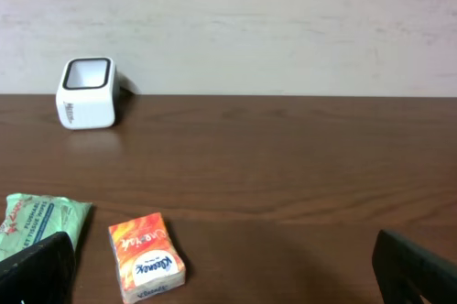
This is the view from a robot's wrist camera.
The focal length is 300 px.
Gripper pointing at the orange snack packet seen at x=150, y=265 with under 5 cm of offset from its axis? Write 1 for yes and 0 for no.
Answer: 0
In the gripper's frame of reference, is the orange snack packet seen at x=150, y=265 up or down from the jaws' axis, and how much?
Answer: Shift 114 mm down.
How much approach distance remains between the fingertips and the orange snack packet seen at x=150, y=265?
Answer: About 109 mm, forward only.
